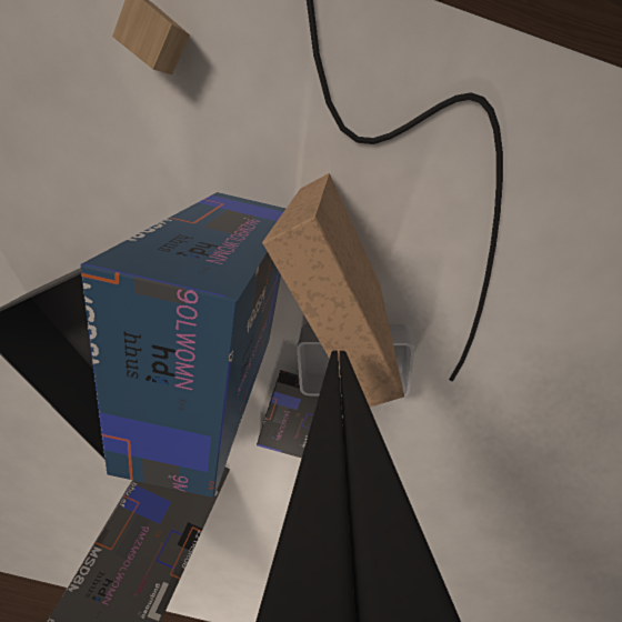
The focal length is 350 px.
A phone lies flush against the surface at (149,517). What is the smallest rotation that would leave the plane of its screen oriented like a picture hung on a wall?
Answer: 24°
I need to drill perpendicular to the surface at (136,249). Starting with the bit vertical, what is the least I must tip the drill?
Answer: 90°
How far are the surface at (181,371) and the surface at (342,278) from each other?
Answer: 0.092m
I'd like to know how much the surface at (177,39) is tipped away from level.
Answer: 90°
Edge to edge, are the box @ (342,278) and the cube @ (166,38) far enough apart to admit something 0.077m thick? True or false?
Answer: true
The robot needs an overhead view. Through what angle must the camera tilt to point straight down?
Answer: 29°
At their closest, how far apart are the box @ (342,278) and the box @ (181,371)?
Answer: 0.015m
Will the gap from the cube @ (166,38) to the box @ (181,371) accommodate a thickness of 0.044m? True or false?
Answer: true
